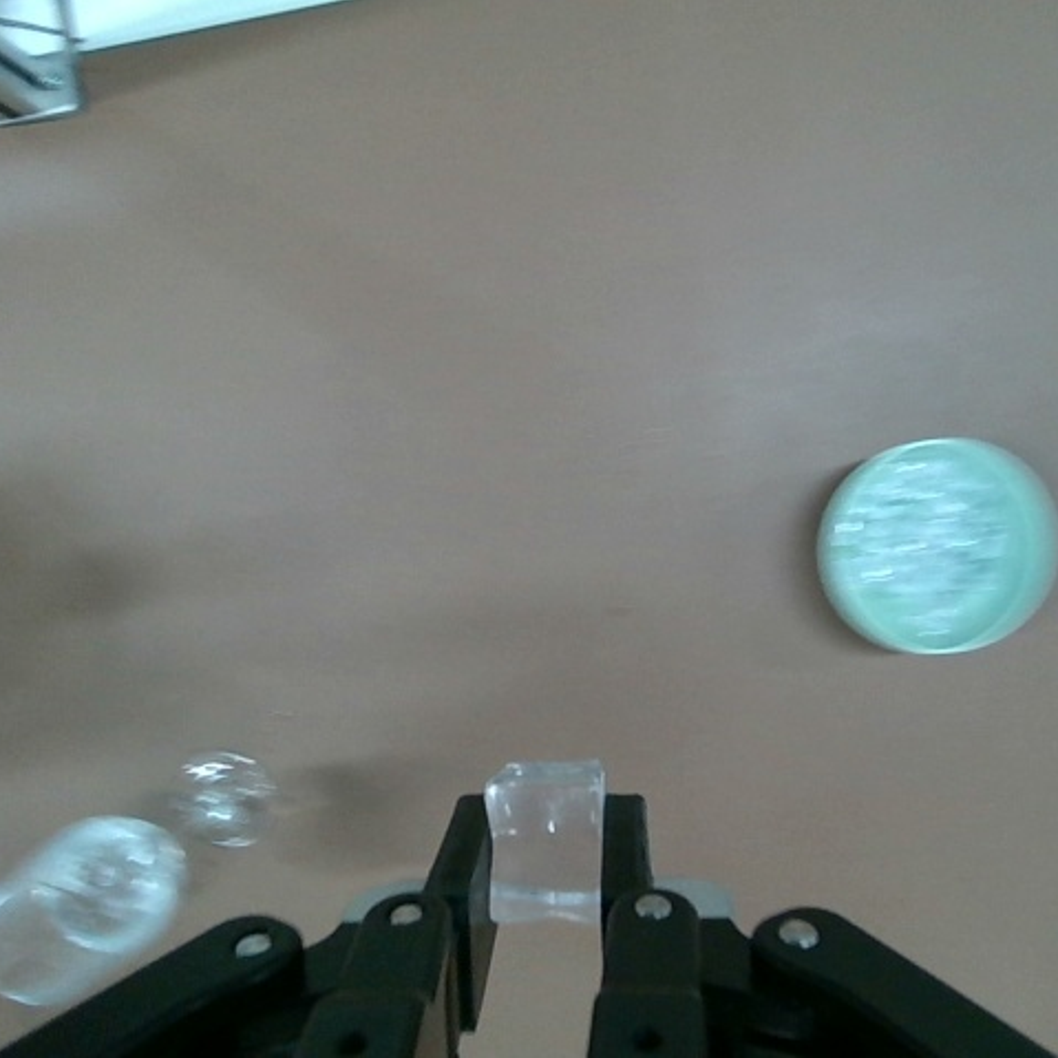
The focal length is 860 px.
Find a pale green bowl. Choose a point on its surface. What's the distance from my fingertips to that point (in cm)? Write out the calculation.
Where the fingertips would meet: at (549, 842), depth ~ 16.4 cm
Pale green bowl: at (937, 540), depth ~ 55.3 cm
Ahead = object depth - fingertip depth = 55.3 - 16.4 = 38.9 cm
Right of the fingertips ~ 22.6 cm
Down from the fingertips ~ -5.4 cm
Straight-line distance = sqrt(ahead**2 + right**2 + down**2) = sqrt(38.9**2 + 22.6**2 + (-5.4)**2) = 45.3 cm
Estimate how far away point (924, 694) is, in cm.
58.6
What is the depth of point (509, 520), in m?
0.598
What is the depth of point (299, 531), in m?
0.608
